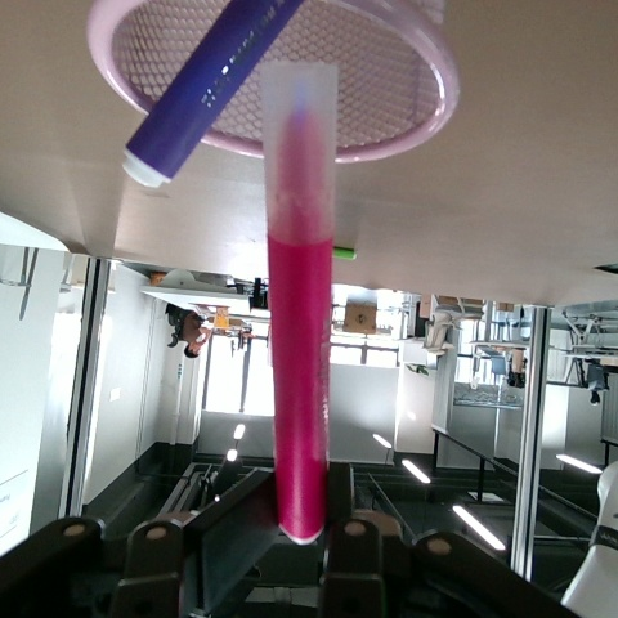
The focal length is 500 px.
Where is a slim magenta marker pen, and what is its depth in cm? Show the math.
Position in the image: (300, 309)
Opposite edges: (269, 302), (331, 302)
Size in pixels = 331 − 269 = 62 px
Real size ≈ 1.4 cm
Distance from the camera = focal length × real size / size in pixels = 500 × 1.4 / 62 = 11.3 cm
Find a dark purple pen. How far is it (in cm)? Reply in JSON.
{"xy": [214, 83], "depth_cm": 13.3}
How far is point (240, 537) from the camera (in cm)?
12.5
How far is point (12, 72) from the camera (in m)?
0.323
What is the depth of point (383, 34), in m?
0.150
